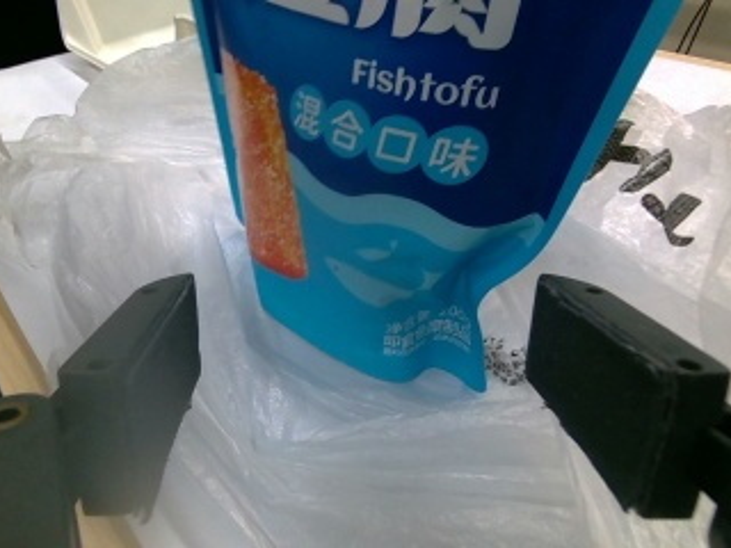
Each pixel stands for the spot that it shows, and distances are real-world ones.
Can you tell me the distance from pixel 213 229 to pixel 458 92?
185 millimetres

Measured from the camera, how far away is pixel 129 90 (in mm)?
394

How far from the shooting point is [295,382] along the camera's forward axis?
19.5 cm

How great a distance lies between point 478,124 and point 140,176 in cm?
26.1

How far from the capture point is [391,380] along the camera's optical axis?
193 mm

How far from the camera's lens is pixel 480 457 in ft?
0.566

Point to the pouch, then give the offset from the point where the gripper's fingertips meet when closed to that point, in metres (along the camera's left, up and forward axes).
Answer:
(407,172), offset (-0.013, 0.033, 0.019)

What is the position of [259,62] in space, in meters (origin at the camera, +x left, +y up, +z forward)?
(0.031, 0.062, 0.142)

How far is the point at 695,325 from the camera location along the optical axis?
0.221 m

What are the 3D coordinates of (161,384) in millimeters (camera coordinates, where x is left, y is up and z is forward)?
(34, -18, 80)

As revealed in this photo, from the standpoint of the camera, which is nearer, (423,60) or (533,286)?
(423,60)

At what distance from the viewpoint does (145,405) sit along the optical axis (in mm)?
73

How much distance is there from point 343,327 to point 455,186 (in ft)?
0.250

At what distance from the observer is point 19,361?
21.6 cm

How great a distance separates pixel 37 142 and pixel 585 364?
1.327 feet

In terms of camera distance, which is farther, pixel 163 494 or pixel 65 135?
pixel 65 135

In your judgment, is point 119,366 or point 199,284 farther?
point 199,284

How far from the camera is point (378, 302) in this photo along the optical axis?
167mm
